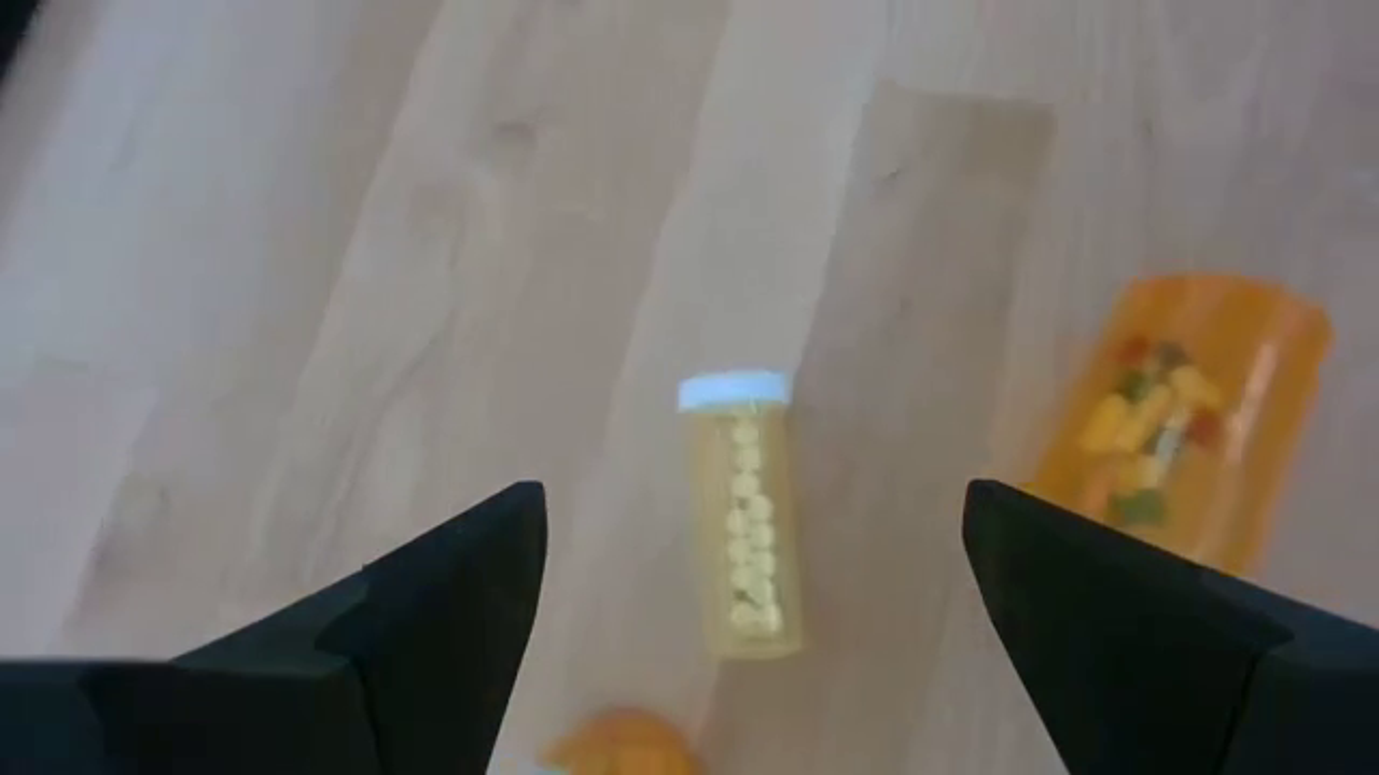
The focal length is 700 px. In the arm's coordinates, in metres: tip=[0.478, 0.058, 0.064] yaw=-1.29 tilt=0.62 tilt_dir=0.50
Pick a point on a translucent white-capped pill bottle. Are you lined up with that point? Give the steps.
Translucent white-capped pill bottle: pixel (735, 401)
Going straight down, the gripper lands at: (776, 536)
Gap right in the image ≈ -0.007 m
Gap up in the image ≈ 0.028 m
Image right, in the arm's axes = (cos(yaw), sin(yaw)) = (cos(-1.29), sin(-1.29)) = (0.277, -0.961)
Image up, in the arm's axes = (-sin(yaw), cos(yaw)) = (0.961, 0.277)
Move = gap right * image right + gap up * image up = -0.007 * (0.277, -0.961) + 0.028 * (0.961, 0.277) = (0.025, 0.014) m
Goal = tip + move = (0.478, 0.058) + (0.025, 0.014) = (0.503, 0.072) m
Length of the move = sqrt(0.025^2 + 0.014^2) = 0.029 m
Lined up (within 0.02 m)? 0.029 >= 0.02, so no
